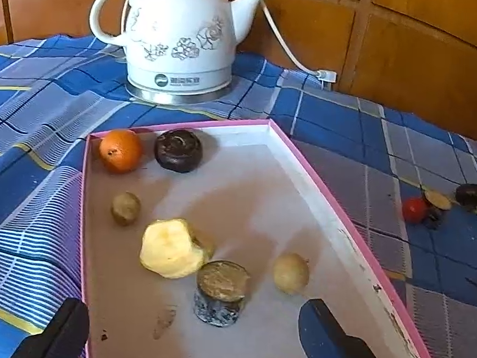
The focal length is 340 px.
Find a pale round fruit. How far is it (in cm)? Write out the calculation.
Pixel: (289, 270)
Opposite edges: (290, 252), (290, 294)
Size in pixels = 294 - 252 = 42 px
Physical size ~ 2.7 cm
Distance from the camera = focal length * physical size / size in pixels = 340 * 2.7 / 42 = 21.9 cm
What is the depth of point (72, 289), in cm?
20.2
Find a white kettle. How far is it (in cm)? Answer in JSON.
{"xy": [182, 34], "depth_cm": 36.1}
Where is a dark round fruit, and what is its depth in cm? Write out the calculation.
Pixel: (176, 151)
Opposite edges: (154, 154), (201, 148)
Size in pixels = sqrt((201 - 154)**2 + (154 - 148)**2) = 47 px
Physical size ~ 4.3 cm
Distance from the camera = focal length * physical size / size in pixels = 340 * 4.3 / 47 = 31.1 cm
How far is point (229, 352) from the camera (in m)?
0.189
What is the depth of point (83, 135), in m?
0.350
